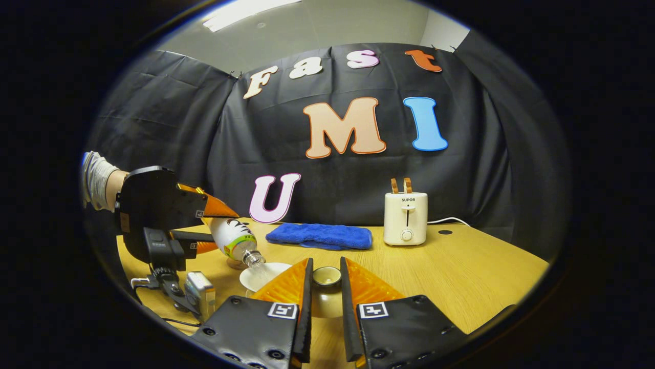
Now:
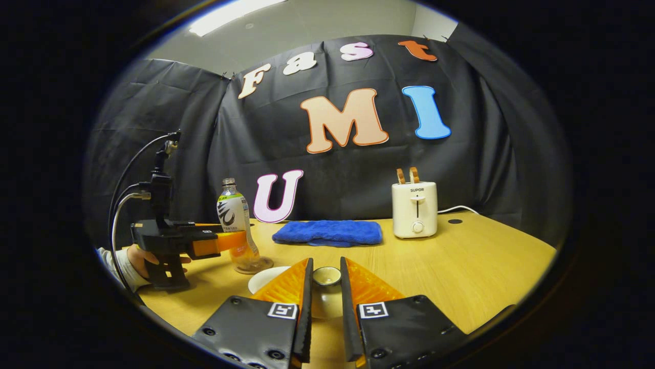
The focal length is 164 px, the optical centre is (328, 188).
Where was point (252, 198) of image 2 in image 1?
[248, 198]
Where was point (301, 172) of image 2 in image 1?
[298, 176]
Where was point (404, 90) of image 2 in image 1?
[405, 101]
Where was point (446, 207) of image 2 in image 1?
[438, 218]
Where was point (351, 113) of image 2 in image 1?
[351, 121]
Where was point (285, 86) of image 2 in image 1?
[290, 89]
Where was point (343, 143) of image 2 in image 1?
[341, 150]
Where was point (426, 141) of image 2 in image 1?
[423, 153]
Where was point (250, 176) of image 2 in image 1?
[248, 176]
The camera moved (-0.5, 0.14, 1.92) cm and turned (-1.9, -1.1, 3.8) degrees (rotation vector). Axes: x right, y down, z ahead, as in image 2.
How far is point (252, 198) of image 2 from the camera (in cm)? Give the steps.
Match in image 1: (248, 198)
Lens distortion: too large to triangulate
Depth by eye ≈ 95.8 cm
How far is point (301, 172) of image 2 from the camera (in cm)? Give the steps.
Match in image 1: (298, 176)
Lens distortion: small
With the camera's turn undone = (298, 176) rotated by (1.9, 1.1, -3.8) degrees = (300, 172)
Disparity in x = 300 - 301 = -1 px, too small to triangulate
Depth by eye ≈ 81.8 cm
